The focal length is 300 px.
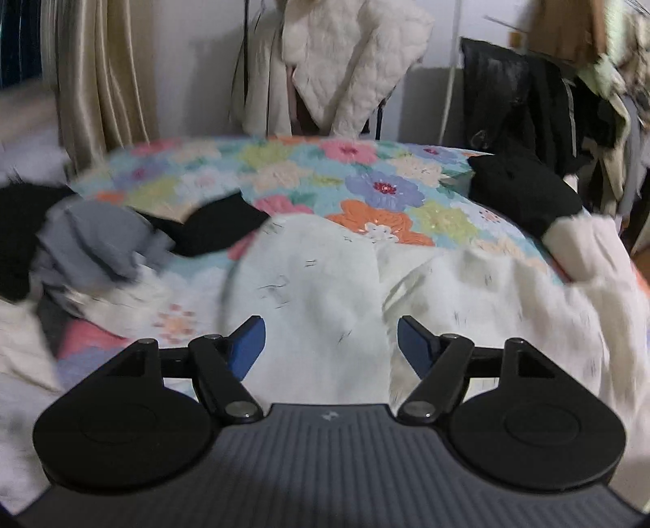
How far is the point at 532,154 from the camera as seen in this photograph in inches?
22.91

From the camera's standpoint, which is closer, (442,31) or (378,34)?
(378,34)

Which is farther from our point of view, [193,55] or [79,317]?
[193,55]

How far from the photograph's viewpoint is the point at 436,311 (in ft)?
1.139

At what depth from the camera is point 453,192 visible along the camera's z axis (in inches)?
23.27

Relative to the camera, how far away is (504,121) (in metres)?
0.947

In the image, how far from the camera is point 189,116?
1247 mm

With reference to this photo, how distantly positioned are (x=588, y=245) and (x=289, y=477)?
549mm

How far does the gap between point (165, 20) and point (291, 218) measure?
4.366ft

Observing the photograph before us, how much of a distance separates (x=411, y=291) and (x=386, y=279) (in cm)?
3.5

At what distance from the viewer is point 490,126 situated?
96.6cm

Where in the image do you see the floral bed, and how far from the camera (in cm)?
(365, 182), 59.9 cm

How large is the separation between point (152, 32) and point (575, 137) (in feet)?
6.306

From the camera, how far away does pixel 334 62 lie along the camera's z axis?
853mm

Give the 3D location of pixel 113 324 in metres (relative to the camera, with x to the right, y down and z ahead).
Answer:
(-0.261, 0.087, 0.294)

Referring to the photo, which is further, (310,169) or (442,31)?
(442,31)

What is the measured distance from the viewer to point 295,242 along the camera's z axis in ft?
1.300

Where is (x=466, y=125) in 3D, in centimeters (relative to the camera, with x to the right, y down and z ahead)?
(52.4, -48.5, 100.2)
